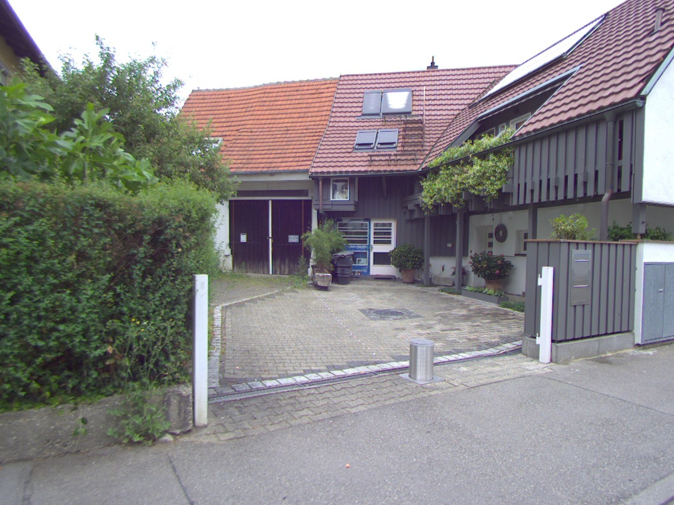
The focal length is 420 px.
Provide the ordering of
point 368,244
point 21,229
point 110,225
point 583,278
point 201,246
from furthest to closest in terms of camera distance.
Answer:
point 368,244
point 583,278
point 201,246
point 110,225
point 21,229

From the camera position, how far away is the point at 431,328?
7601 millimetres

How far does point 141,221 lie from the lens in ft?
9.61

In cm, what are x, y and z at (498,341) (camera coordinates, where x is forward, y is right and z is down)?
(668, 251, 133)

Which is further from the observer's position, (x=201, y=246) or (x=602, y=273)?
(x=602, y=273)

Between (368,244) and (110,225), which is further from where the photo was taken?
(368,244)

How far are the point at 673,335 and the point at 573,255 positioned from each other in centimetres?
325

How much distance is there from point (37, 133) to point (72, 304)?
1495 millimetres

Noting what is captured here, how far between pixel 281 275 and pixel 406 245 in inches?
179

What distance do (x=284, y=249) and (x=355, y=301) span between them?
6.54 metres

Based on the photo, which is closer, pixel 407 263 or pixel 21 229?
pixel 21 229

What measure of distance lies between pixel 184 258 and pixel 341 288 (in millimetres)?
9536

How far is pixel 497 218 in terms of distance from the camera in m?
13.3

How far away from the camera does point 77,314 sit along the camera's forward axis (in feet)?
8.90

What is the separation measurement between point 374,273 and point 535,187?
721 cm

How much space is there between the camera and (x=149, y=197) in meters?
3.45

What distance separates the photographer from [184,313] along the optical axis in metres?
3.38

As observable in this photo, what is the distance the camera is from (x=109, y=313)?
295 centimetres

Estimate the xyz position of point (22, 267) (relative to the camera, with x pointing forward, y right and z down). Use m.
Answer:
(2.53, -1.94, 0.09)

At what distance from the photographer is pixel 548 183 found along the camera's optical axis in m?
8.52

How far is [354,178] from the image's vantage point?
15.6m

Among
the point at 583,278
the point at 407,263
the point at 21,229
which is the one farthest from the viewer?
the point at 407,263

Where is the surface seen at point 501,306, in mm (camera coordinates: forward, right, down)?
(9328, 3558, 1133)
